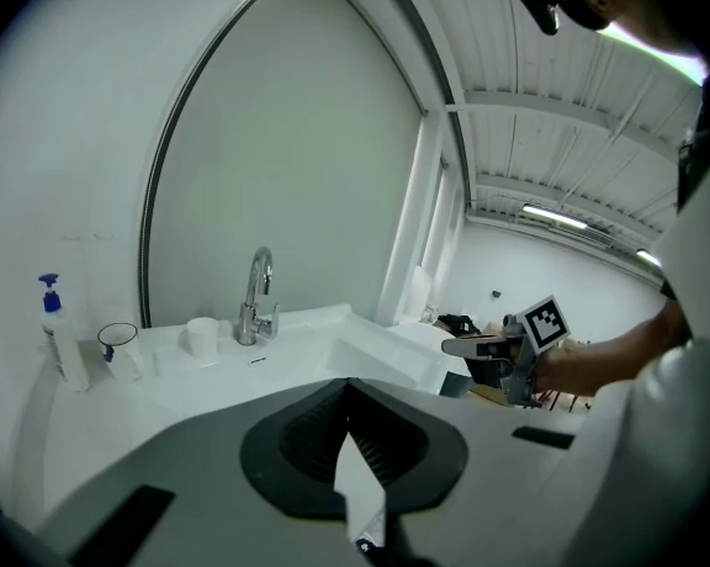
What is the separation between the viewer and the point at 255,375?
408 millimetres

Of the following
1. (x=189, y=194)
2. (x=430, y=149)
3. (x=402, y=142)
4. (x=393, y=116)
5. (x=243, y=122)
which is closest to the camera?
(x=189, y=194)

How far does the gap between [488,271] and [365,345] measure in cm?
434.7

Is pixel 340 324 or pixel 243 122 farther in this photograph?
pixel 340 324

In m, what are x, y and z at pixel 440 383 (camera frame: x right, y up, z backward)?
(0.234, -0.272, -0.449)

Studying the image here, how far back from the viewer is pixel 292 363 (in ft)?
1.67

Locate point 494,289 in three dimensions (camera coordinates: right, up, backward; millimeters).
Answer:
(3167, -123, -3703)

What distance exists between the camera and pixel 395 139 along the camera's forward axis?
1156mm

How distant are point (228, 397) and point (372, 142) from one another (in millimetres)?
1346

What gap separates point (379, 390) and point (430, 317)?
312.8 centimetres

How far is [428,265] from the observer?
2.44 metres

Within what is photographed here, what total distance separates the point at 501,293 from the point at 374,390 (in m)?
4.84

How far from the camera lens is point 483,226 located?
3746 millimetres

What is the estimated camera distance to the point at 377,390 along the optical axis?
0.09 metres

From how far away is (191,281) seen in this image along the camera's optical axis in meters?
0.45

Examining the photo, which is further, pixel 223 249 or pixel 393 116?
pixel 393 116

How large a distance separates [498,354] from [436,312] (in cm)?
343.0

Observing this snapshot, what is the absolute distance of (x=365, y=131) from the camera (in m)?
0.89

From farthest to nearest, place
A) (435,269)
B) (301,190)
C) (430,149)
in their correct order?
(435,269) → (430,149) → (301,190)

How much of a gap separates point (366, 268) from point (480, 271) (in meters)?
3.75

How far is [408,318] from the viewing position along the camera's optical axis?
237.9 centimetres

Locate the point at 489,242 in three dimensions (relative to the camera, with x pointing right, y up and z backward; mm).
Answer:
(3075, 935, -3712)

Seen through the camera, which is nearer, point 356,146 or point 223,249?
point 223,249
